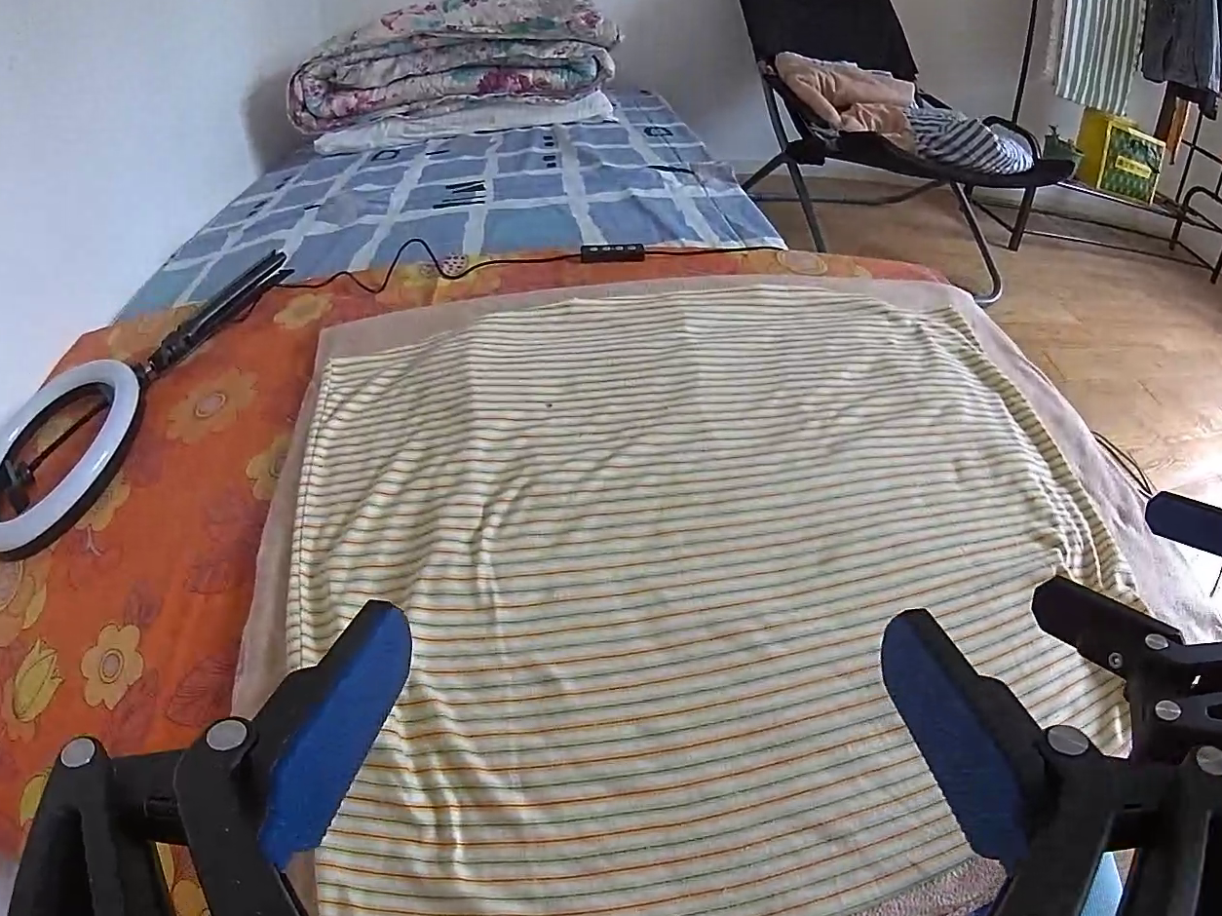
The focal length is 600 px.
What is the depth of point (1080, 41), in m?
1.151
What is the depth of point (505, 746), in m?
0.248
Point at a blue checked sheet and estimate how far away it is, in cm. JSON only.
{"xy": [483, 200], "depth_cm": 81.8}
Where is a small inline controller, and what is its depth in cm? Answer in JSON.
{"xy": [612, 253], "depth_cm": 61.3}
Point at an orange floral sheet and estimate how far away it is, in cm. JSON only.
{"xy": [152, 590], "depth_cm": 30.2}
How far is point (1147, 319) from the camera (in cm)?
132.1
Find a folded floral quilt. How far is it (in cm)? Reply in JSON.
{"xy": [454, 58], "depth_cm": 103.2}
